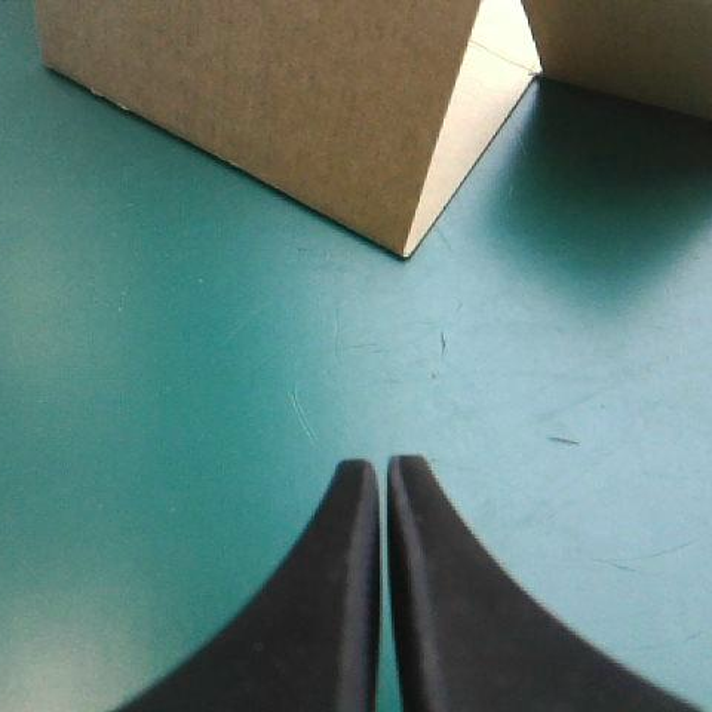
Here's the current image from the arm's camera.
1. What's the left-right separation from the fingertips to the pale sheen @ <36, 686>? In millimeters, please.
97 millimeters left
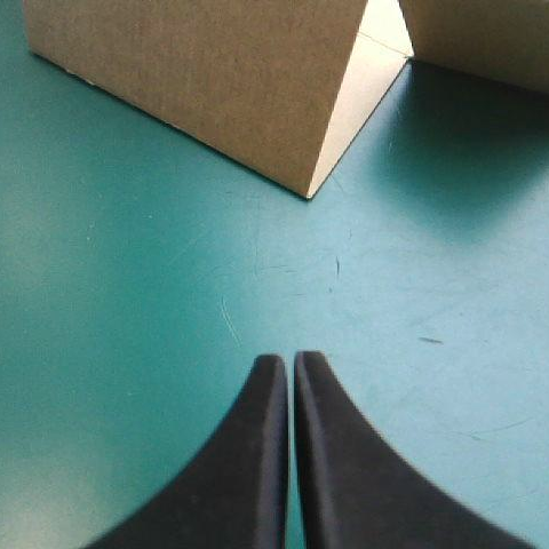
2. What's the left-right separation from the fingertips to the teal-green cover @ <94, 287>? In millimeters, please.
85 millimeters left
